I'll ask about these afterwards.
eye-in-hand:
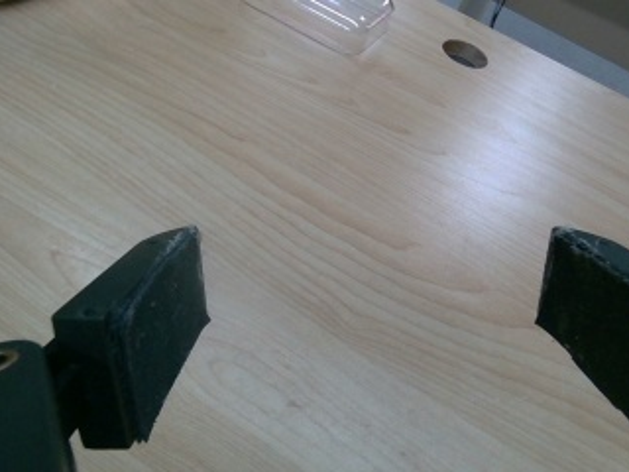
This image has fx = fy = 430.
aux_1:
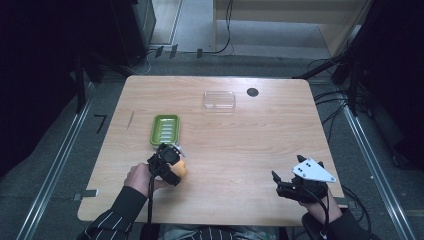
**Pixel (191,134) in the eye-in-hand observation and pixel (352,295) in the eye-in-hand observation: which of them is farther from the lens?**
pixel (191,134) in the eye-in-hand observation

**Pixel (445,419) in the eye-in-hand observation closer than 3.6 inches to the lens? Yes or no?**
no

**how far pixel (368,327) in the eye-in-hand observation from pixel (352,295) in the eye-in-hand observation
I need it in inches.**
around 0.9 inches

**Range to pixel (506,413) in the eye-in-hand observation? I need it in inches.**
around 8.9 inches

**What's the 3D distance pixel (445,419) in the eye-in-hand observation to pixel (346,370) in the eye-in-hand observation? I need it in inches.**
around 2.3 inches

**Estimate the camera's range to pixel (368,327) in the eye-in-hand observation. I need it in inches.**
around 9.7 inches

